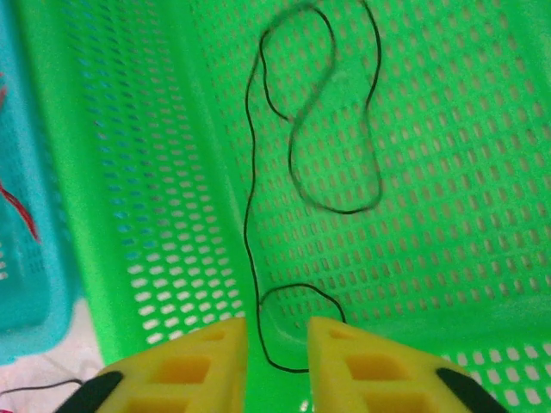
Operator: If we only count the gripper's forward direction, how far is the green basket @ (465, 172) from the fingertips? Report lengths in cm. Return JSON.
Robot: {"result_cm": 9.8}
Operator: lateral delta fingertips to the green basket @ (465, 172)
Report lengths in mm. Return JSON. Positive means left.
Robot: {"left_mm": -99}
